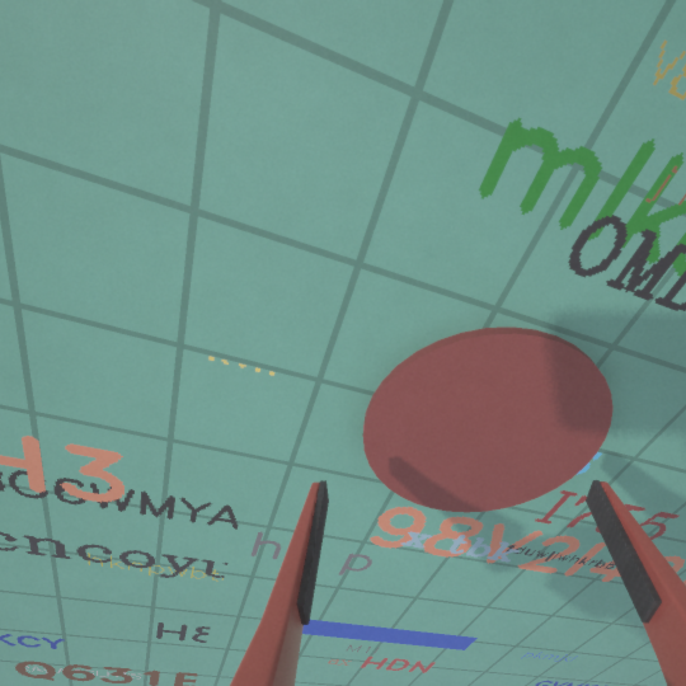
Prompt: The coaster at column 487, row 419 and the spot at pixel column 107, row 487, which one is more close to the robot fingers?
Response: the coaster at column 487, row 419

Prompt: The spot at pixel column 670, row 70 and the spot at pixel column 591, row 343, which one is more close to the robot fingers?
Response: the spot at pixel column 591, row 343

